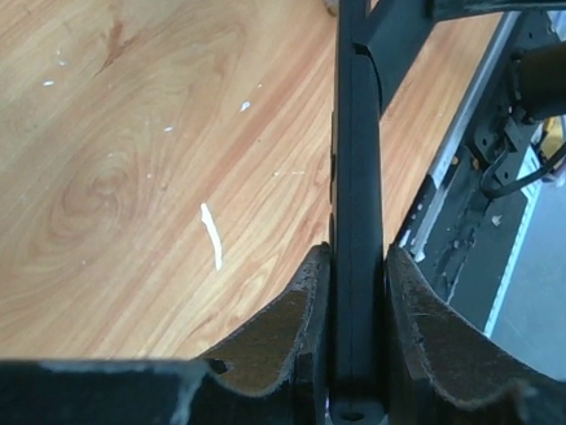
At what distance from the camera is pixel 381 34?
0.162m

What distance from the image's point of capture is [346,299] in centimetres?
11.8

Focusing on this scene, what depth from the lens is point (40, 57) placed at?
0.244 m

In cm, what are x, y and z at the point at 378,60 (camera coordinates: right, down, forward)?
(2.8, -4.5, 16.2)

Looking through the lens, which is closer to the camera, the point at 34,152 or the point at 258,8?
the point at 34,152

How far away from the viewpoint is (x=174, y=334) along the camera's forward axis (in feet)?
0.899

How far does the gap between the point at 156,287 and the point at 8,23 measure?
12.5 centimetres

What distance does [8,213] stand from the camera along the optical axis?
0.770 ft

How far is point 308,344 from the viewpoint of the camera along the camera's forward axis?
0.277 ft

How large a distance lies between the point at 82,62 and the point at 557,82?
0.357 metres

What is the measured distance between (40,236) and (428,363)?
0.665ft

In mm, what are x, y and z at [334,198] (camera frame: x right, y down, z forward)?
(13, -3, 135)

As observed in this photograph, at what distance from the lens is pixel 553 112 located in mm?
449

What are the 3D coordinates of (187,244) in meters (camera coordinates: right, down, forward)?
(-0.045, 0.015, 0.280)

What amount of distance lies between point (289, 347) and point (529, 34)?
49.7 centimetres

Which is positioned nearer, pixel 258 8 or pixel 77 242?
pixel 77 242

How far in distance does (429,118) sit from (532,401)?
1.272 ft

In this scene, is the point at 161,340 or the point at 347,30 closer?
the point at 347,30

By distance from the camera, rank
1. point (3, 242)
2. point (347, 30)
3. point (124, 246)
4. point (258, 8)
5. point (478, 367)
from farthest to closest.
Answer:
1. point (258, 8)
2. point (124, 246)
3. point (3, 242)
4. point (347, 30)
5. point (478, 367)

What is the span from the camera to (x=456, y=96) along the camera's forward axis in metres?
0.423

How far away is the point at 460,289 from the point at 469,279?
1.5cm

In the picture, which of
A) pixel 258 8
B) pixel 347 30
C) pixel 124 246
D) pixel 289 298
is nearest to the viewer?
pixel 289 298

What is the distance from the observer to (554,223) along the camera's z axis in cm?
51.3
